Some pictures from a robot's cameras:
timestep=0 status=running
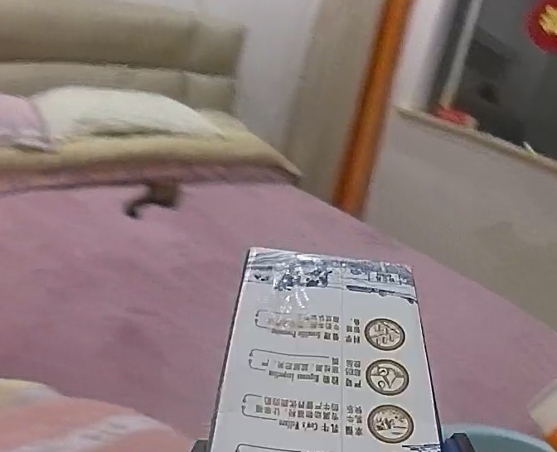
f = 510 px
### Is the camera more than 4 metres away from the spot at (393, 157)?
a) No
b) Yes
a) No

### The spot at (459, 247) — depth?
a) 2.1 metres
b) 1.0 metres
a) 2.1 metres

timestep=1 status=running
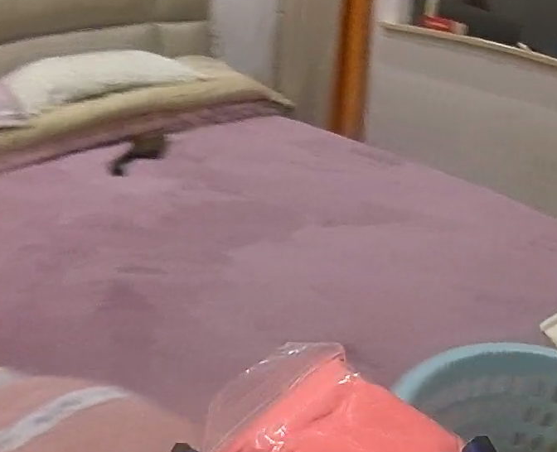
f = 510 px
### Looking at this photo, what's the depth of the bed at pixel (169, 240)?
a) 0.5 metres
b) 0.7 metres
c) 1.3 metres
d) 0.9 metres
d) 0.9 metres

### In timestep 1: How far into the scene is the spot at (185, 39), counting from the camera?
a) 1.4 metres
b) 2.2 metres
b) 2.2 metres

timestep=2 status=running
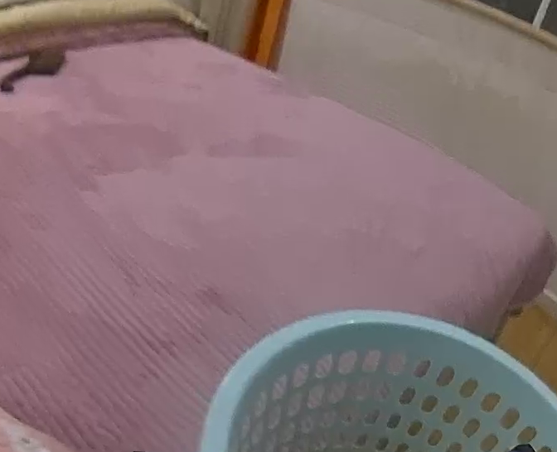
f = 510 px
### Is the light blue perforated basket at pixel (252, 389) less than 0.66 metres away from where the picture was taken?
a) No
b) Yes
b) Yes

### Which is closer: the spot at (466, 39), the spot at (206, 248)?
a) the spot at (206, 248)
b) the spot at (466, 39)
a) the spot at (206, 248)

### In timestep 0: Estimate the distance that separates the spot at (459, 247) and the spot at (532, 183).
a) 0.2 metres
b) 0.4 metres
b) 0.4 metres

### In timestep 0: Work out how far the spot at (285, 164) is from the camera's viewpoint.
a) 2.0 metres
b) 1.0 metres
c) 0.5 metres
a) 2.0 metres

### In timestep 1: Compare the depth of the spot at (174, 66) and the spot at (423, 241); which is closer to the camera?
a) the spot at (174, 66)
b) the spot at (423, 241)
b) the spot at (423, 241)

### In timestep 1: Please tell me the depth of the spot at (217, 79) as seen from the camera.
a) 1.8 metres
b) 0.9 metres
a) 1.8 metres

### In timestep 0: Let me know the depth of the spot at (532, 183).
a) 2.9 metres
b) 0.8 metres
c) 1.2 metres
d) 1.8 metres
d) 1.8 metres

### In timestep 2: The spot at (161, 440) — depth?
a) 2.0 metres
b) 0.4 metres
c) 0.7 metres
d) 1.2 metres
b) 0.4 metres

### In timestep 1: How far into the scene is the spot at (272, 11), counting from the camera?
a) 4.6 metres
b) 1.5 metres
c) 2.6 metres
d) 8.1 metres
c) 2.6 metres

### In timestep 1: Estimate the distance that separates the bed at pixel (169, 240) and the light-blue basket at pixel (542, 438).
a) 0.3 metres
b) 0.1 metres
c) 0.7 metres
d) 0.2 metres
c) 0.7 metres

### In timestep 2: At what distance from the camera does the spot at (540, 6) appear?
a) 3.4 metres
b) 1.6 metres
b) 1.6 metres

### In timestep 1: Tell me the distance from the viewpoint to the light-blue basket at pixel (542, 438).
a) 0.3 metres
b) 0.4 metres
b) 0.4 metres

